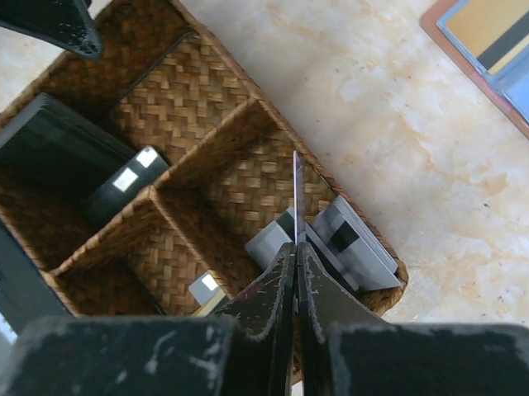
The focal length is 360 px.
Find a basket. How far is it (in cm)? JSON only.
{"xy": [173, 98], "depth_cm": 30.7}
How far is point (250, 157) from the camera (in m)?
0.298
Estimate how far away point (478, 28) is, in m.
0.266
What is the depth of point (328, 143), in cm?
29.1
